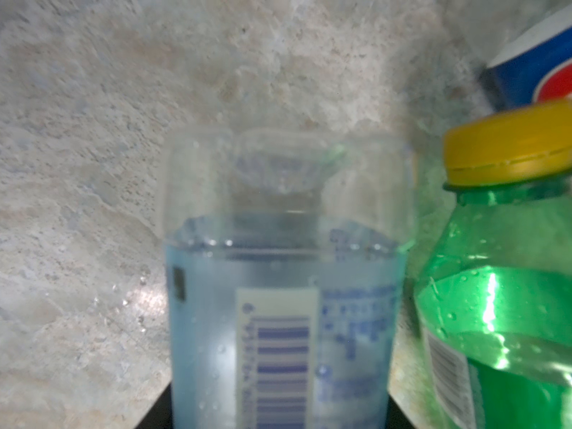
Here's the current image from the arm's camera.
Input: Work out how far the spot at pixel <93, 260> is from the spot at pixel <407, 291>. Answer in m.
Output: roughly 0.14 m
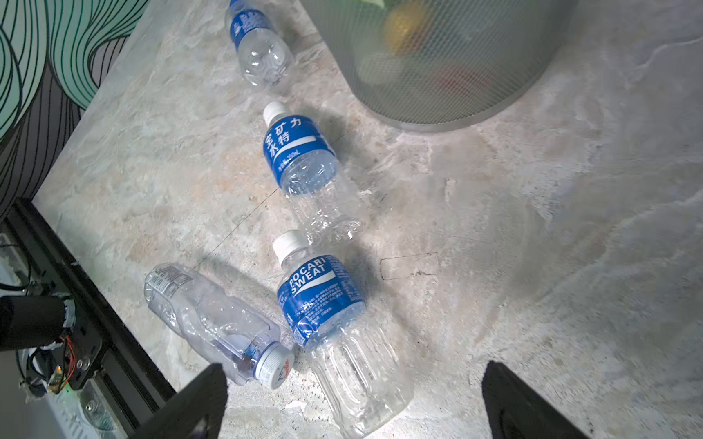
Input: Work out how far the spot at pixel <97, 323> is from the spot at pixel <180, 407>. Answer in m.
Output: roughly 0.43 m
